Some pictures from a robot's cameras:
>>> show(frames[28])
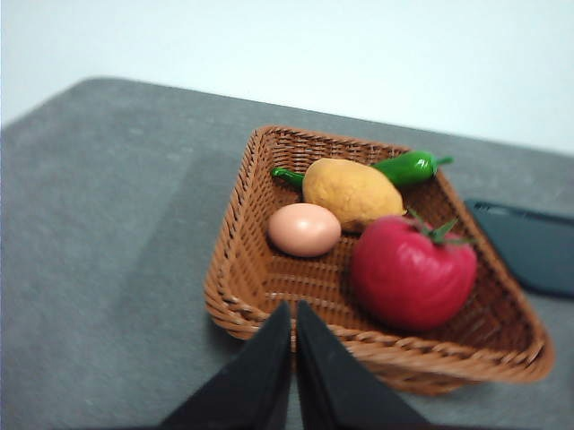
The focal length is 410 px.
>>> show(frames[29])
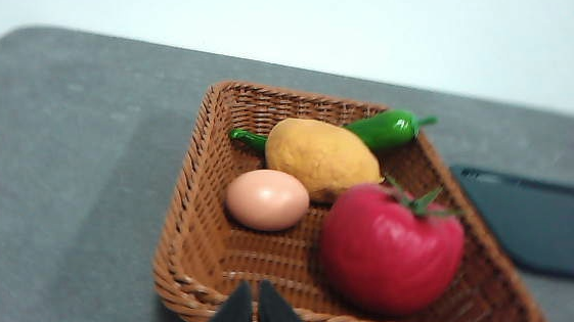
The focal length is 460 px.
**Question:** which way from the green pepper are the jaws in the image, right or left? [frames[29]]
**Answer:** left

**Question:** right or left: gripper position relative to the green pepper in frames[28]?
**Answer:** left

